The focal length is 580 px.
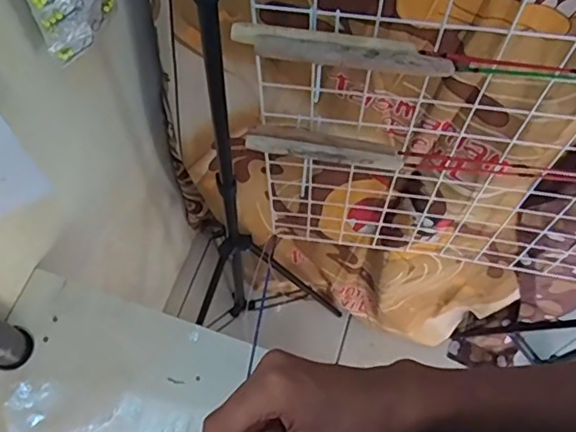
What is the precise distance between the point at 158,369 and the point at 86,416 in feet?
0.305

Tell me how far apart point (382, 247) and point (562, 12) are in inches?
21.76

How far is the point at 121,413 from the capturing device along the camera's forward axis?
0.683 meters

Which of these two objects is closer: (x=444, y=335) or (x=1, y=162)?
(x=1, y=162)

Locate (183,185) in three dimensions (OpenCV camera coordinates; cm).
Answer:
(-21.0, -6.3, 117.3)

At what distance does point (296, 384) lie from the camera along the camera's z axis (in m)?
0.363

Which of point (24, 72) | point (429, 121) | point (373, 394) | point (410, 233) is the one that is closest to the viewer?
point (373, 394)

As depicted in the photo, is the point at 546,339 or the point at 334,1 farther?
the point at 546,339

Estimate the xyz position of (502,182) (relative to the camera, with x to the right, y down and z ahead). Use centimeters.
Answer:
(28.2, -4.4, 77.1)

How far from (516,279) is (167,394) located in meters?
0.690

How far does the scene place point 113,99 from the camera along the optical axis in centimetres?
81.5

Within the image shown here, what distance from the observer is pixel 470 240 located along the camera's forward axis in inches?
37.81

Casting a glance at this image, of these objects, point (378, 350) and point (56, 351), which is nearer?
point (56, 351)

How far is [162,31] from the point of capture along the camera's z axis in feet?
2.466

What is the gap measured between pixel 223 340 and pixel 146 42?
43.5cm

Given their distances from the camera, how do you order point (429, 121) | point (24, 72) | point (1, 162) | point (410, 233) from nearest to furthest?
point (1, 162) < point (24, 72) < point (429, 121) < point (410, 233)

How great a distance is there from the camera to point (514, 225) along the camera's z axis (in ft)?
2.936

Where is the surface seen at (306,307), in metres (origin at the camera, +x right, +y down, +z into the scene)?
(0.045, 0.219, 1.423)

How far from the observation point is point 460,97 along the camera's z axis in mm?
703

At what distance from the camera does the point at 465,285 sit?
1.167 m

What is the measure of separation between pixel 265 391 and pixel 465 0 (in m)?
0.452

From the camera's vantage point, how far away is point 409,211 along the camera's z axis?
0.899 m

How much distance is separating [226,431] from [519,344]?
1.155 meters
